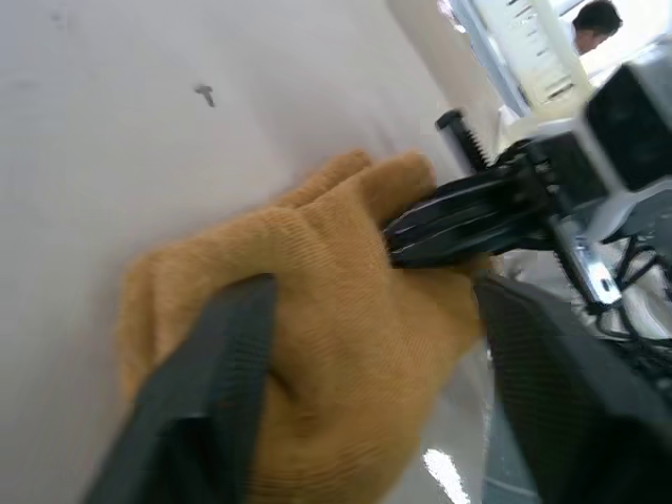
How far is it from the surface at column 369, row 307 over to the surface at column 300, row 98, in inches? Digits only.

3.7

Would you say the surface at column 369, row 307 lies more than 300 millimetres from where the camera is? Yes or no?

No

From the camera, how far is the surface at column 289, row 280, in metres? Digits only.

0.107

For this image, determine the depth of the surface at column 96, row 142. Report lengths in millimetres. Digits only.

95

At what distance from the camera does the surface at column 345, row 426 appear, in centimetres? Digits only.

9.8

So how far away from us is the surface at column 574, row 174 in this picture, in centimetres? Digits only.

16.6

